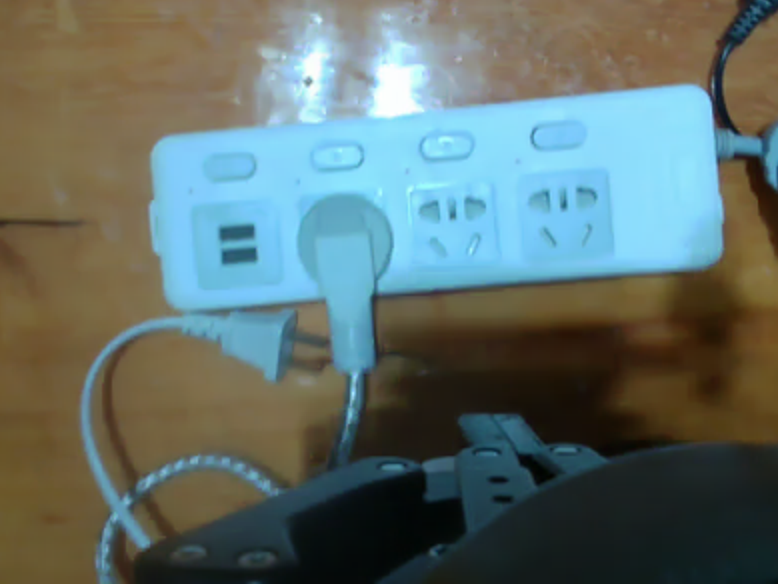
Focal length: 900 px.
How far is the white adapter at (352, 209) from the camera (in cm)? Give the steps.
True span ≈ 21.6 cm
Edges: (153, 229), (716, 174)
Span in pixels = √((716 − 153)² + (229 − 174)²) = 566 px
Depth = focal length × true span ÷ span in pixels = 900 × 21.6 ÷ 566 = 34.3 cm
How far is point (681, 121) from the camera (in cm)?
34.0
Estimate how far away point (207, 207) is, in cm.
35.1
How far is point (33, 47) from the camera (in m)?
0.385
